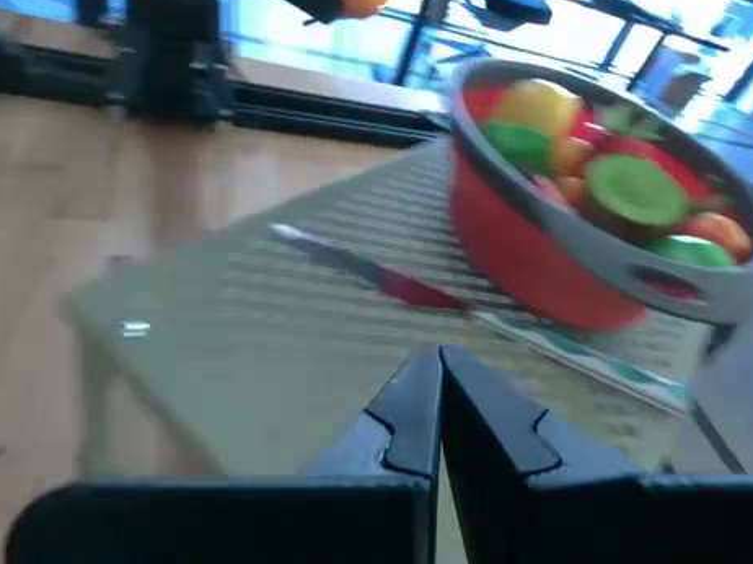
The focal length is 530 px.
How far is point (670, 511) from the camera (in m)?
0.035
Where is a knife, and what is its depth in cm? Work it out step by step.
Position in the image: (662, 392)
Opposite edges: (278, 235), (688, 403)
Apparent size = sqrt((688 - 278)^2 + (403 - 235)^2) = 443 px
Actual size ≈ 22.8 cm
Distance from the camera = focal length * actual size / apparent size = 530 * 22.8 / 443 = 27.3 cm
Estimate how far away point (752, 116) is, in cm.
444.3
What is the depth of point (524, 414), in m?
0.072
